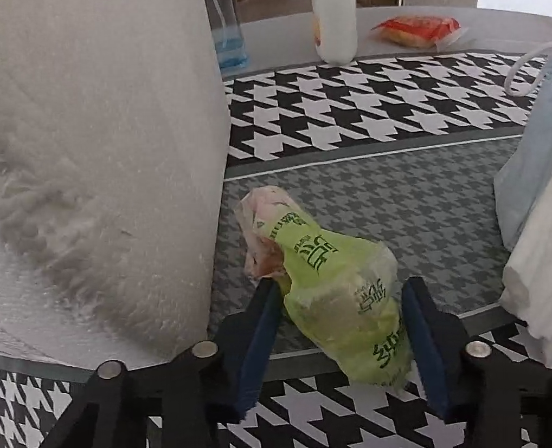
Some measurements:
Estimate the distance from the camera to the surface at (391, 246).
Answer:
14.5 cm, roughly.
Compute the norm of the vector from the surface at (488, 64) to the surface at (226, 339).
Answer:
approx 30.6 cm
For this image, determine the depth of the surface at (72, 349).
Answer:
Estimated at 9.9 cm.
Where along the depth axis is the surface at (226, 339), counting from the camera?
Answer:
Maybe 8.6 cm.
Depth reading at the surface at (390, 111)?
Answer:
It's 20.6 cm away.
